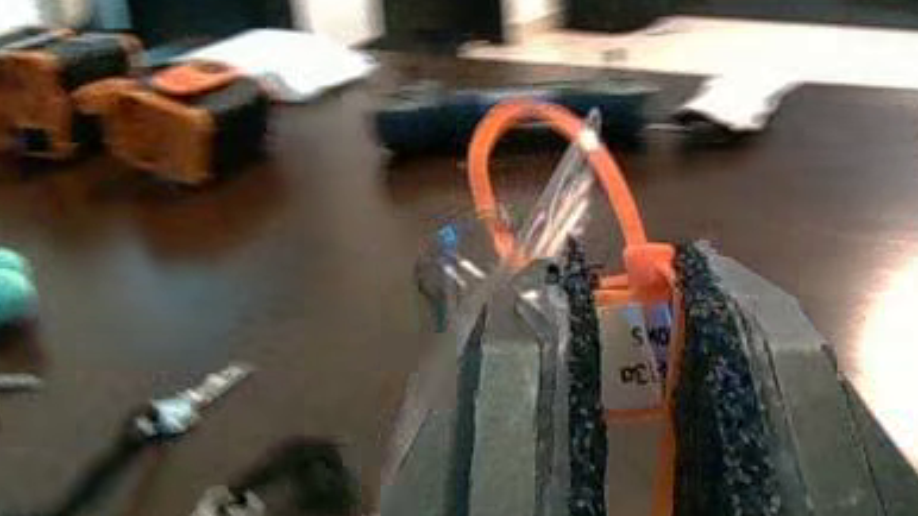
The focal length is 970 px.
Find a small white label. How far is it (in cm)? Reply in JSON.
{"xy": [636, 336], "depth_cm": 11.1}
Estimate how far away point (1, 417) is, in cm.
38.4
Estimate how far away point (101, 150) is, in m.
0.703
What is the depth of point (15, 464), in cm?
35.4
